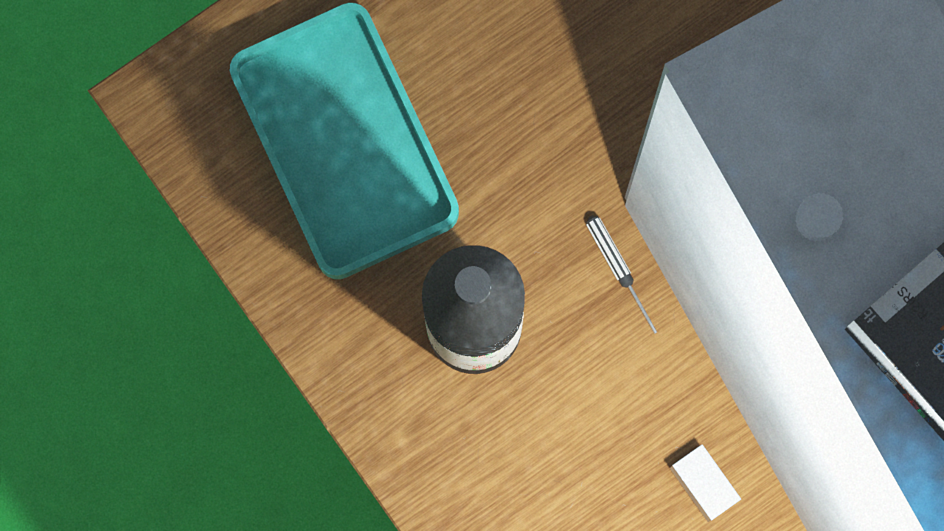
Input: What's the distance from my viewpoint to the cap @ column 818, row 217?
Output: roughly 6.8 ft
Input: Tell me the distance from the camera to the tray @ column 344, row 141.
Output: roughly 9.0 ft
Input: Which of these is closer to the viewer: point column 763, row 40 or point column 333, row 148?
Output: point column 763, row 40
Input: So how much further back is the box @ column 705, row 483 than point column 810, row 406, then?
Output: roughly 1.2 ft
